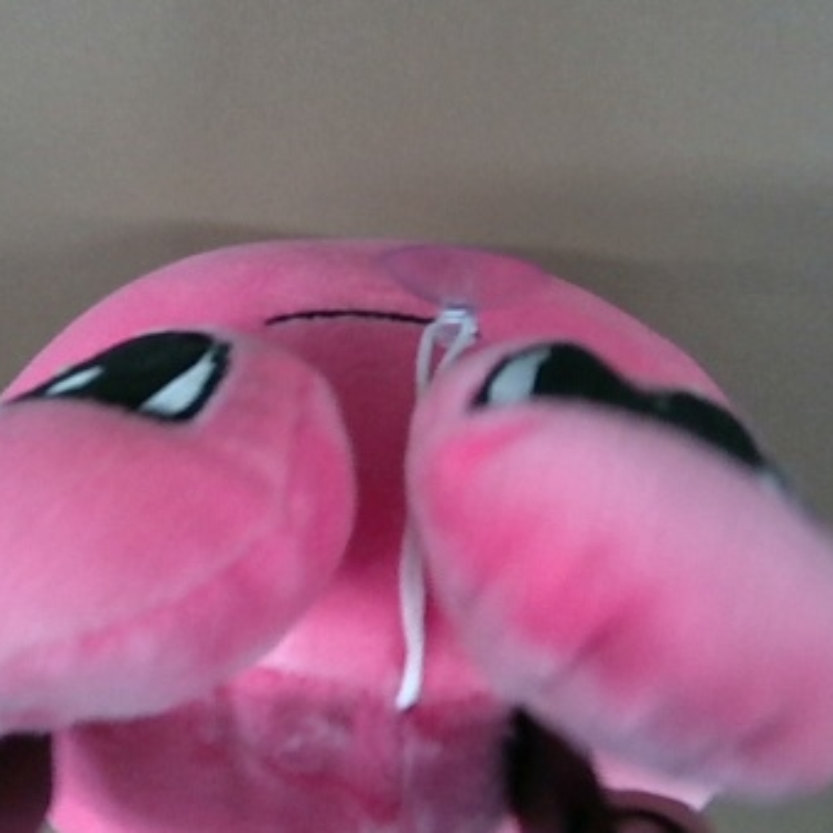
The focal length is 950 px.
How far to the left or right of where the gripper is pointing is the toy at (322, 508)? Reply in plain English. Roughly 0.7 centimeters right for the toy at (322, 508).
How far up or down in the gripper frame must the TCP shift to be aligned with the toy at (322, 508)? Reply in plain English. It's 5.1 centimeters up.
